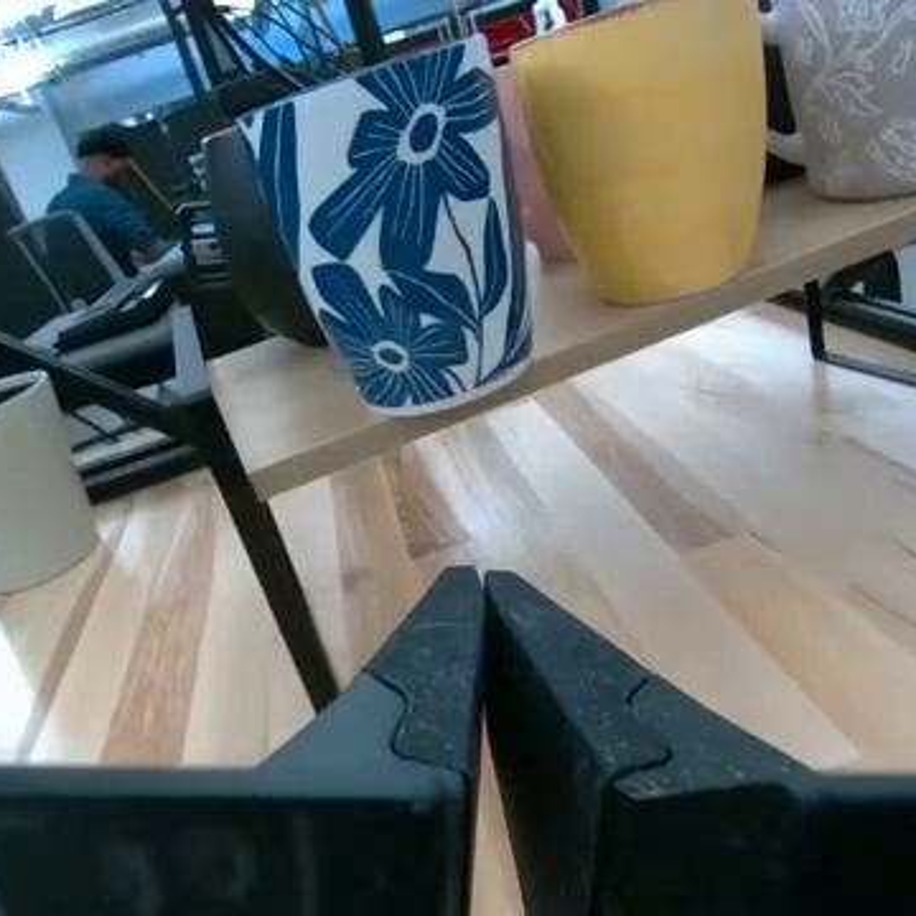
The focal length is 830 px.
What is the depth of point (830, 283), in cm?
62.6
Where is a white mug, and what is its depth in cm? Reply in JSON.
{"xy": [390, 230], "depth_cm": 25.8}
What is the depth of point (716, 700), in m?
0.328
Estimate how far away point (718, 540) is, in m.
0.424
